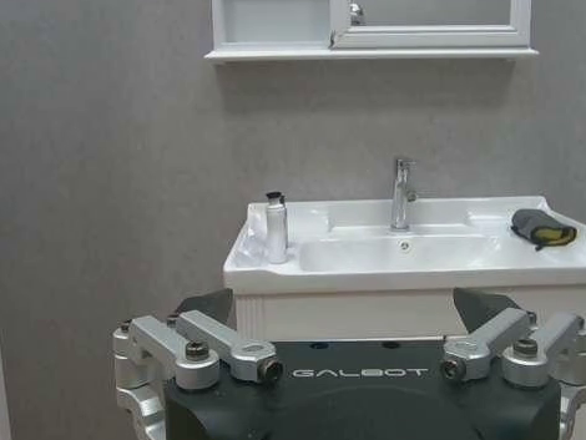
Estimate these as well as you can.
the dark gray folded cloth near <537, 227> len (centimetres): 13.6
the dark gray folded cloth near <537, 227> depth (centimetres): 111.5
